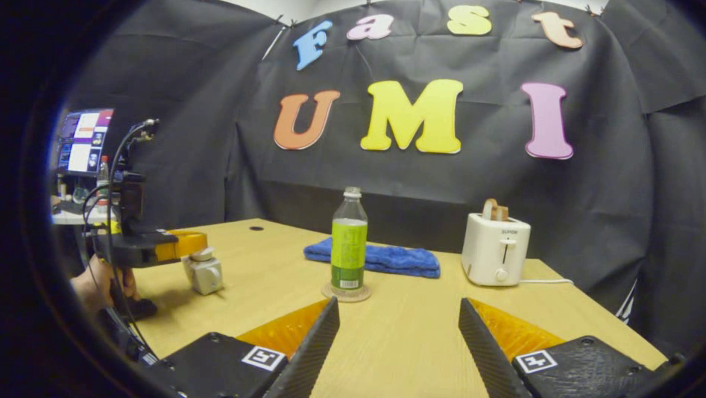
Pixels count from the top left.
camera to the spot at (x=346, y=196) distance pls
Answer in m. about 0.391 m
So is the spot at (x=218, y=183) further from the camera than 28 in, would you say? yes
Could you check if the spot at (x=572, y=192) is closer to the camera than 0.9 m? yes
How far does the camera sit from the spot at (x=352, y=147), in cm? about 88.7 cm
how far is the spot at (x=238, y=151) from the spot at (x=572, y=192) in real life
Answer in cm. about 140.9 cm
